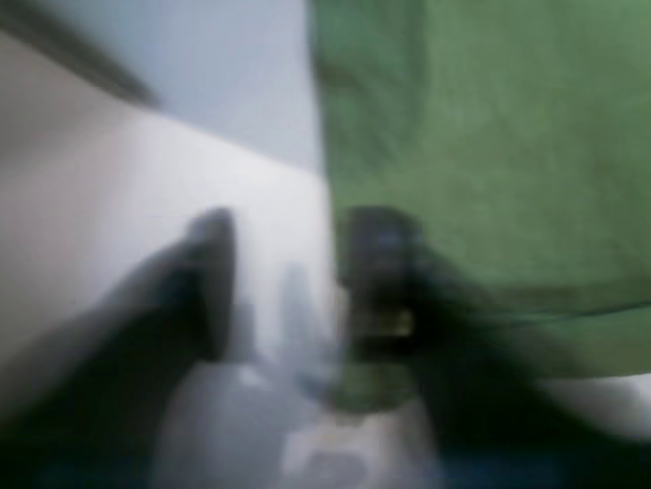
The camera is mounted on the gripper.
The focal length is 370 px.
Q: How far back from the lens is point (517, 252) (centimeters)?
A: 20.8 centimeters
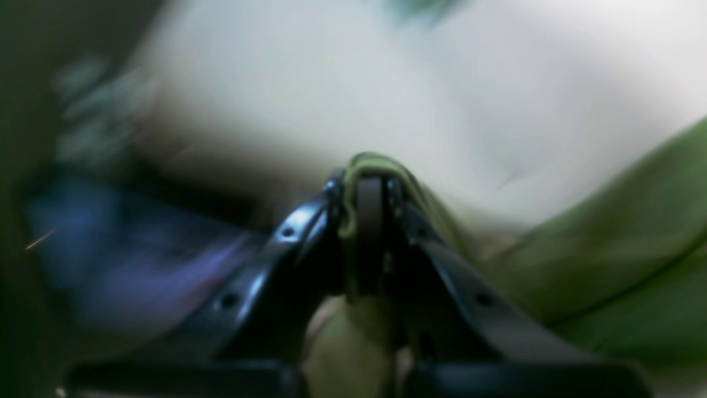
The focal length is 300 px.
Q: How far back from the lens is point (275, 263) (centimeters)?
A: 7.2 centimeters
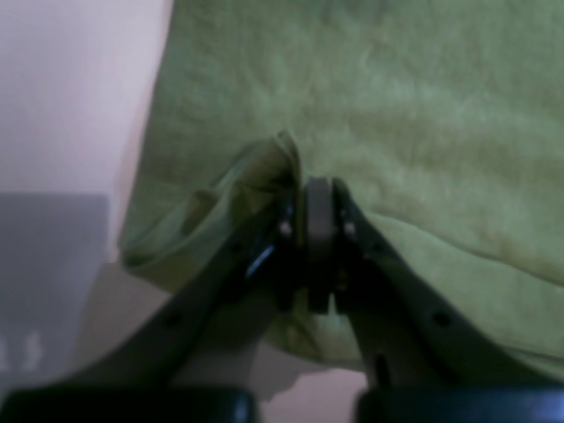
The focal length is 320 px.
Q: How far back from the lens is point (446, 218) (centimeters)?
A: 14.6 centimeters
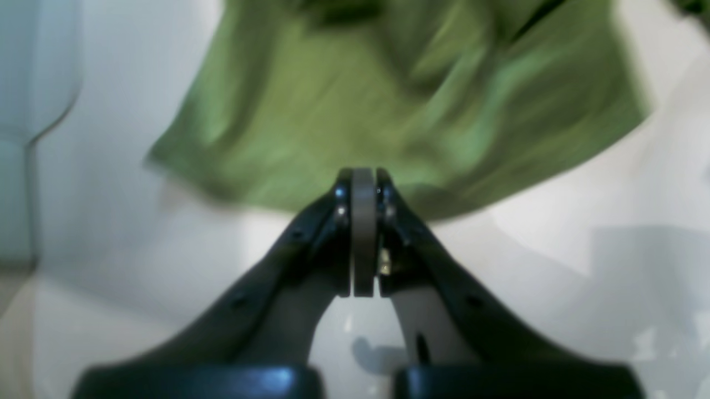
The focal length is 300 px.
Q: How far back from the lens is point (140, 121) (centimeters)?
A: 20.2 centimeters
